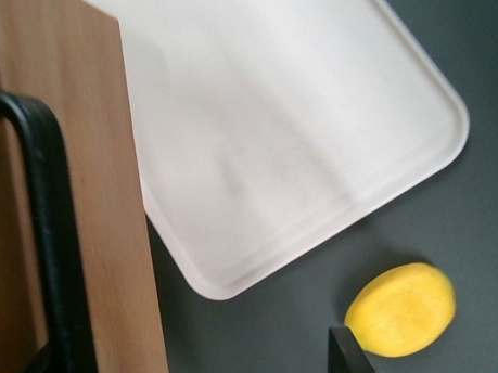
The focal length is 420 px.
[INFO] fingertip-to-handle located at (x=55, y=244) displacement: Left by 40 millimetres; up by 42 millimetres; back by 29 millimetres
